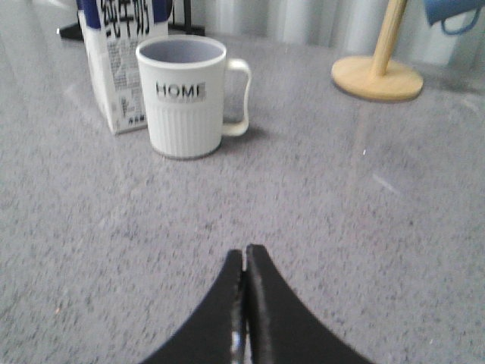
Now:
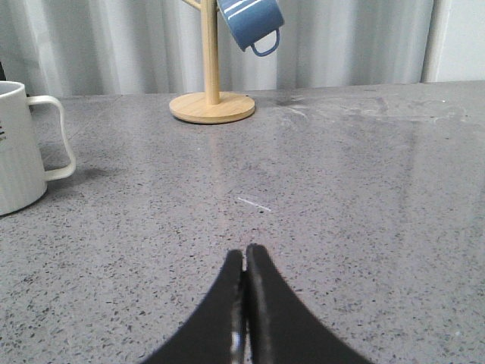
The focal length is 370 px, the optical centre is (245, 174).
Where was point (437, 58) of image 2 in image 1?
out of view
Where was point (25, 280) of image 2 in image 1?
[206, 226]
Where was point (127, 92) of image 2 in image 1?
[290, 37]
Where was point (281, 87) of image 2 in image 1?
[454, 63]
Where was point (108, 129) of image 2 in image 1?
[271, 83]
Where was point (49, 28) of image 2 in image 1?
out of view
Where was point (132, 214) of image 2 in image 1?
[290, 188]
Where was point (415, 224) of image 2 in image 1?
out of view
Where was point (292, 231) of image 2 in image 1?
[440, 255]
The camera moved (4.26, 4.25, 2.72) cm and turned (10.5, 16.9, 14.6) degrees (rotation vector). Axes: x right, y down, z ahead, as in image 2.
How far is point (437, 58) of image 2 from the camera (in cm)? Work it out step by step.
Match in image 1: out of view, so can't triangulate
Estimated depth ≈ 64.9 cm
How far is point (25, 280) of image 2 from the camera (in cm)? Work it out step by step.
Match in image 1: (206, 226)
Lens distortion: small
With the camera's turn undone = (206, 226) rotated by (-10.5, -16.9, -14.6) degrees = (111, 329)
Disparity in x = 111 − 25 = 86 px
Pixels from centre = 111 − 245 = -134 px
Depth = (focal length × move right − pixels from centre × move ahead) / disparity = (370 × 4.26 − (-134) × 2.72) / 86 = (1576.2 − (-364.48)) / 86 = 1940.68 / 86 = 22.6 cm
